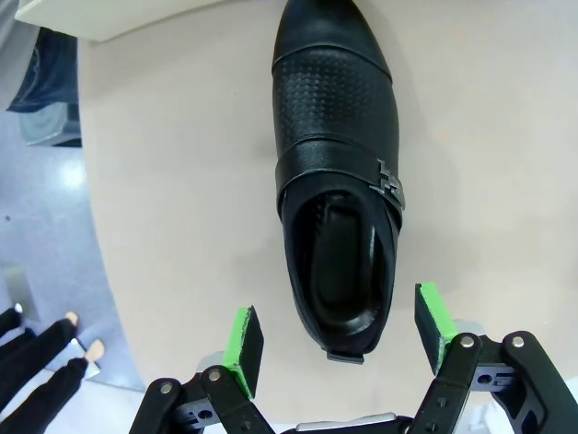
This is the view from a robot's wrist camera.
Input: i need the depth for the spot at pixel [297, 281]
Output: About 20.9 cm
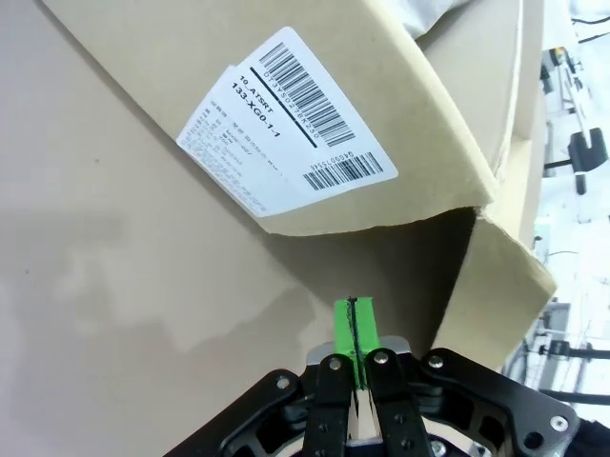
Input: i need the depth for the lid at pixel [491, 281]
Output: About 10.5 cm
